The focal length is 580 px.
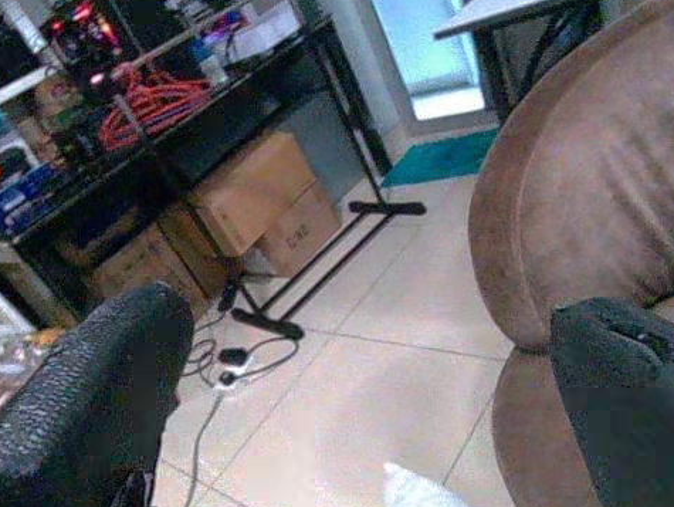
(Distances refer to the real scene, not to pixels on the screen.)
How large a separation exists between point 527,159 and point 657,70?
0.622 feet

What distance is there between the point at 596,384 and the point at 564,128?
2.341 feet

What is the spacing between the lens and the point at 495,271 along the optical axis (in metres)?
0.741

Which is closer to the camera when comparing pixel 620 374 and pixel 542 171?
pixel 620 374

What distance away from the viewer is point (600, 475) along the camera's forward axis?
0.291 ft

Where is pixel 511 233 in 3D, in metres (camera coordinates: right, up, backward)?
(0.217, 0.024, -0.724)

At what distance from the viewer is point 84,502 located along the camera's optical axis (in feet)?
0.209

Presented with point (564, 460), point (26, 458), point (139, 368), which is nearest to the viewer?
point (26, 458)

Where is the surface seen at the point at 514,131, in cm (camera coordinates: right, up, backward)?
(23.3, 16.0, -77.0)

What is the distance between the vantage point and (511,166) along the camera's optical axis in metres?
0.743

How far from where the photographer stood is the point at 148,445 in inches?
3.16

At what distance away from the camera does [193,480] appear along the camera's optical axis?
1418 mm

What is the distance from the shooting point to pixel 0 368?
1.387 meters

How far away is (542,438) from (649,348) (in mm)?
667

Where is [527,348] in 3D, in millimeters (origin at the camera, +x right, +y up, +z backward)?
(262, -131, -797)

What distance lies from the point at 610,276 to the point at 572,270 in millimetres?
59

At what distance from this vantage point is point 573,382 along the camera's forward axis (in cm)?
9.5

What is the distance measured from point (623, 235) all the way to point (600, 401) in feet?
2.395

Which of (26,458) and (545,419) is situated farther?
(545,419)

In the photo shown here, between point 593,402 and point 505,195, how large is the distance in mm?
675

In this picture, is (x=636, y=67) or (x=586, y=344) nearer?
(x=586, y=344)

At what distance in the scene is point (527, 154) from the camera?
0.738 metres

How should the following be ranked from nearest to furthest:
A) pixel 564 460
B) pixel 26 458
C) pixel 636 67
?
pixel 26 458 → pixel 564 460 → pixel 636 67
